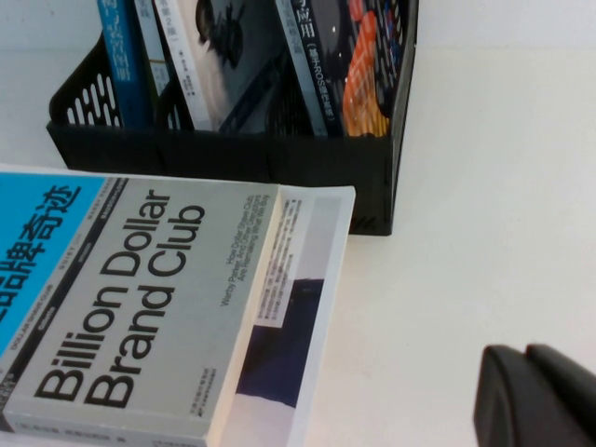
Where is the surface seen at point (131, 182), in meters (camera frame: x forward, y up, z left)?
(0.387, 0.037, 0.112)

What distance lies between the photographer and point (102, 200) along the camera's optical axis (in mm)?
375

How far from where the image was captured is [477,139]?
19.09 inches

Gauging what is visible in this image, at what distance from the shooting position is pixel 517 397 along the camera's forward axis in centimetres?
9.2

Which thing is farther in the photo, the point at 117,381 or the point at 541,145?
the point at 541,145

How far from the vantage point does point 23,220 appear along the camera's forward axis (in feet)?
1.202

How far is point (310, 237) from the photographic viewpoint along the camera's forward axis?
1.204 feet

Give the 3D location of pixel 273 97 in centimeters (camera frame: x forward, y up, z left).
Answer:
(39.8, 9.7, 1.6)

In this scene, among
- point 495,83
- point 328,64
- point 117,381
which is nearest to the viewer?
point 117,381

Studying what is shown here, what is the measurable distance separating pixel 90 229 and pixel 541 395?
1.041 feet

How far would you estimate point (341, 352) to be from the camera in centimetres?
36.3

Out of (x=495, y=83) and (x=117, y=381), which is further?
(x=495, y=83)

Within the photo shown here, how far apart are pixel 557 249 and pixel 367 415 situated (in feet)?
0.604

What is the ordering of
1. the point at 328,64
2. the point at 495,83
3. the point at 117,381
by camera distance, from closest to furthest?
the point at 117,381, the point at 328,64, the point at 495,83

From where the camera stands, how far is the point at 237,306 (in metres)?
0.315

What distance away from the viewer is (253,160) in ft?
1.261

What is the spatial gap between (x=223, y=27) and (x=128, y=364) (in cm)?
25.1

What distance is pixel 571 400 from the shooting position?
9.2cm

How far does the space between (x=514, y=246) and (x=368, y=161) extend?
0.418 ft

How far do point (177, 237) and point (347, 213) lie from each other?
0.371 ft

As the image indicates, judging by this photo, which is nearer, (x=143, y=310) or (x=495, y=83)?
(x=143, y=310)

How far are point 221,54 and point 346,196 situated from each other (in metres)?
0.142

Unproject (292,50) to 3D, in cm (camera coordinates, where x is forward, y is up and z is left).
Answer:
(37.1, 12.1, 0.2)
